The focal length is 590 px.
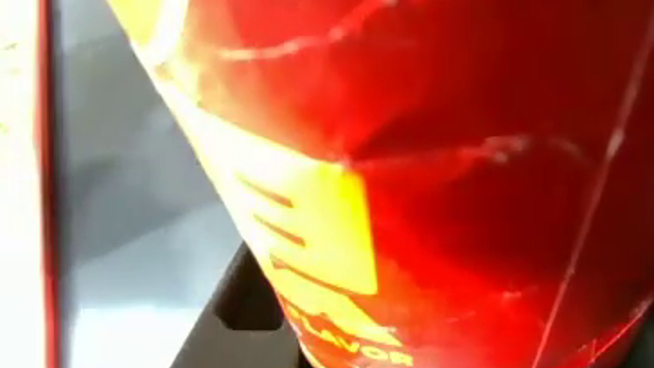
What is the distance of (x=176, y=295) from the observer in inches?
9.46

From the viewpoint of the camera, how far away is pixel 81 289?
0.821 ft

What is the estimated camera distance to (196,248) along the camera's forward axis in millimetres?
250

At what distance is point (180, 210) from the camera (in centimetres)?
26.2

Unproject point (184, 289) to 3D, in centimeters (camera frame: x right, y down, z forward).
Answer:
(-5.5, 4.2, 24.0)

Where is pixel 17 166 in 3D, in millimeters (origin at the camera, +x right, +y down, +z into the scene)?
(-138, -8, 285)

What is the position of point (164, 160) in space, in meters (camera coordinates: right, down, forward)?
(-0.072, -0.011, 0.279)

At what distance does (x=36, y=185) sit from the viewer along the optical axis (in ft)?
0.903

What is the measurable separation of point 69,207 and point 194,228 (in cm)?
6.1

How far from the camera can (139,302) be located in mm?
242

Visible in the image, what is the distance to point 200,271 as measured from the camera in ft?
0.796

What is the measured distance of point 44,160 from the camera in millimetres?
283

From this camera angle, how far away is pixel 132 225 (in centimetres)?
26.4
